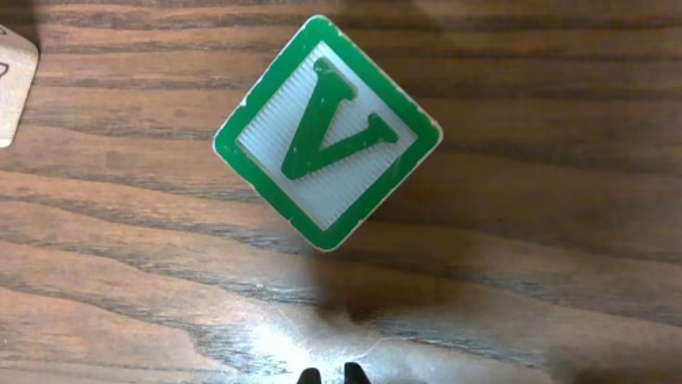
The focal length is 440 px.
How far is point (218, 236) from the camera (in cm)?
11.5
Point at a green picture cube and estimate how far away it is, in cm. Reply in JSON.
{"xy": [326, 138], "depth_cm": 7.5}
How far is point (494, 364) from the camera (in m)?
0.108
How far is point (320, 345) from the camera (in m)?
0.115
